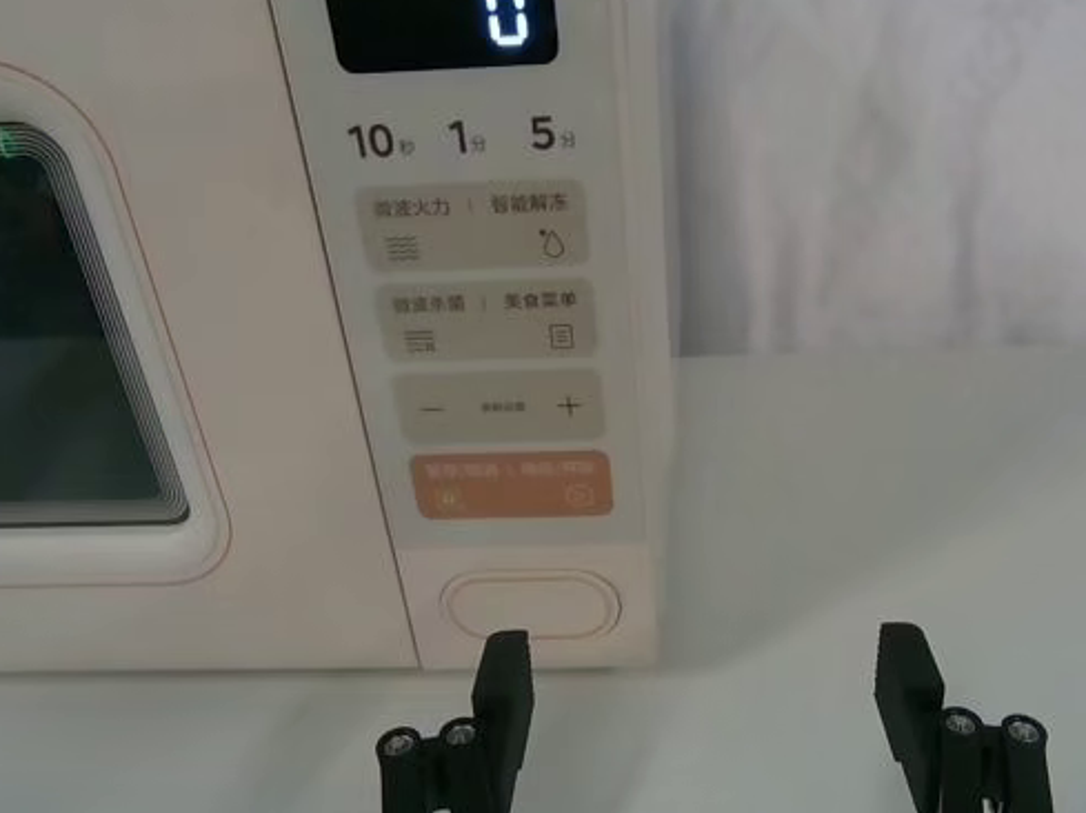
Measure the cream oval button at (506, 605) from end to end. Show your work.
Real span ≈ 5.6 cm
Edges: (443, 605), (618, 605)
Span in the image = 618 − 443 = 175 px
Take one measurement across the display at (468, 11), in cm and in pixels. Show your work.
Real span ≈ 5.2 cm
Edges: (329, 20), (553, 7)
Span in the image = √((553 − 329)² + (20 − 7)²) = 224 px
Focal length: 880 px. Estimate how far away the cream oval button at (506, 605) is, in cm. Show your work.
Distance = focal length × real span ÷ span in the image = 880 × 5.6 ÷ 175 = 28.2 cm
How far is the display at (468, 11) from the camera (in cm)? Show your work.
Distance = focal length × real span ÷ span in the image = 880 × 5.2 ÷ 224 = 20.4 cm
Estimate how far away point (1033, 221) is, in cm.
57.1
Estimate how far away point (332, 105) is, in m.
0.210
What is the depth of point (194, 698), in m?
0.302
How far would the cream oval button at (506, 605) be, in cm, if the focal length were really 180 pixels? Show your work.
Distance = focal length × real span ÷ span in the image = 180 × 5.6 ÷ 175 = 5.8 cm
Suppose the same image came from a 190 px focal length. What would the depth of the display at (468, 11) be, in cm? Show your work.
Distance = focal length × real span ÷ span in the image = 190 × 5.2 ÷ 224 = 4.4 cm
